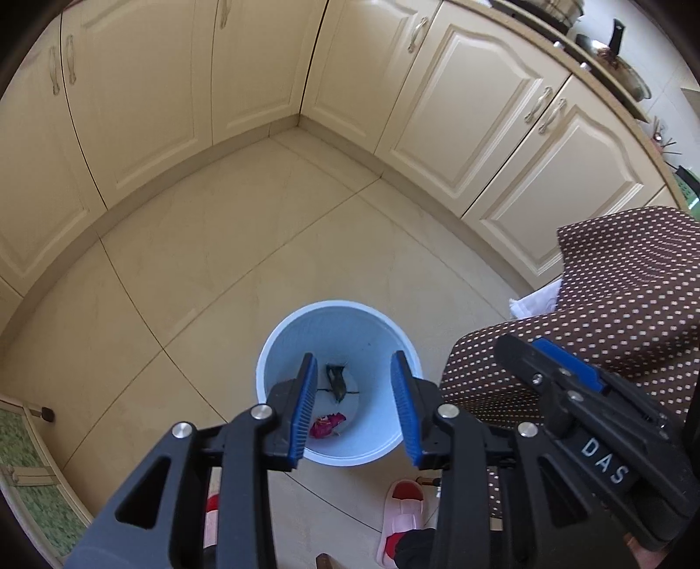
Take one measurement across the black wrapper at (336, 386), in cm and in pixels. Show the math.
True size ≈ 8.8 cm
Opposite edges: (334, 364), (338, 402)
Size in pixels = √((338 - 334)² + (402 - 364)²) = 38 px
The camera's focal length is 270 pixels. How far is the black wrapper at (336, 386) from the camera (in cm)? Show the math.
Depth = focal length × true size / size in pixels = 270 × 8.8 / 38 = 62.5 cm
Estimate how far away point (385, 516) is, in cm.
46.7
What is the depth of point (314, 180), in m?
0.899
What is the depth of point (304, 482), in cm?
48.2
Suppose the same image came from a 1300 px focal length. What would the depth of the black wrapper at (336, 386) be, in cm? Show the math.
Depth = focal length × true size / size in pixels = 1300 × 8.8 / 38 = 301.1 cm
